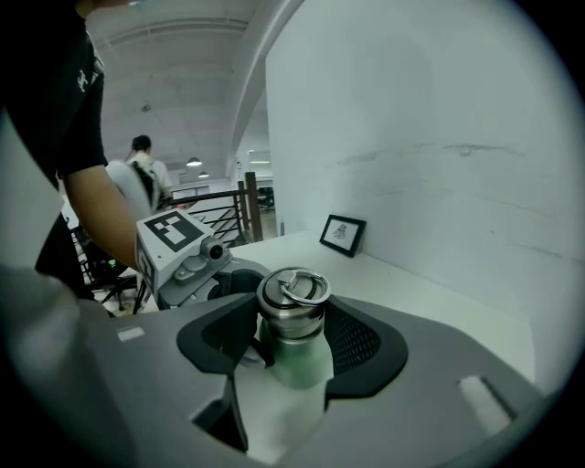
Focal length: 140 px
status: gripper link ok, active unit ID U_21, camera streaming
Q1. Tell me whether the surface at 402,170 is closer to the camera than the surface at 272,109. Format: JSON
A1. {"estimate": true}

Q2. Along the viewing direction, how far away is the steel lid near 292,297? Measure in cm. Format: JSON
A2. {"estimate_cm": 8.9}

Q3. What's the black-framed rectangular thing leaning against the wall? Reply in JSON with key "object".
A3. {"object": "small framed picture"}

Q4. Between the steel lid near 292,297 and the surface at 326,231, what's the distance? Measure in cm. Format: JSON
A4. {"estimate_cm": 42.2}

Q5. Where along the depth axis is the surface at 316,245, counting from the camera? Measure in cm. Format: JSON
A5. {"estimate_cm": 48.9}

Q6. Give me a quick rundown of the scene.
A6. A gripper is holding a pale green bottle with a metal cap over a white surface beside a scuffed white wall. Someone in a dark top stands close by on the left, next to another device carrying a black-and-white square marker. Behind that there's a dark railing, hanging lamps and another person facing away.

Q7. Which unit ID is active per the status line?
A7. The active unit ID is U_21.

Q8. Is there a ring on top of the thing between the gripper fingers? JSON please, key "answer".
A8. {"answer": "yes"}

